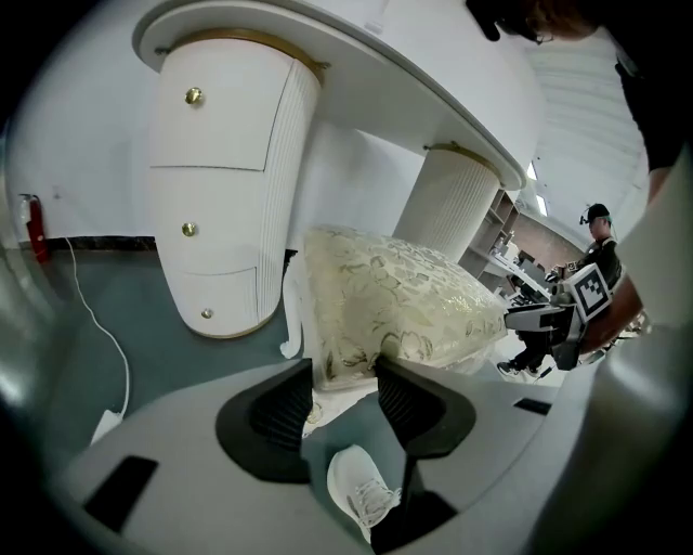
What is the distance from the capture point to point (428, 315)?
0.117 meters

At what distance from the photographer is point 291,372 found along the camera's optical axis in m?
0.081

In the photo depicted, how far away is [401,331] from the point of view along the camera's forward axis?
106 mm

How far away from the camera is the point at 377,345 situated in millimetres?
101

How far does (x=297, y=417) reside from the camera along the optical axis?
0.260ft

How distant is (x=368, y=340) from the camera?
0.334ft

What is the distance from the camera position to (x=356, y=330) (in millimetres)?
105

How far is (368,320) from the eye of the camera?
108 mm

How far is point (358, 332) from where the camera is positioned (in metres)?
0.104

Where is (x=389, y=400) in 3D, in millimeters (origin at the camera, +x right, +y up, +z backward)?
(26, -76, -85)
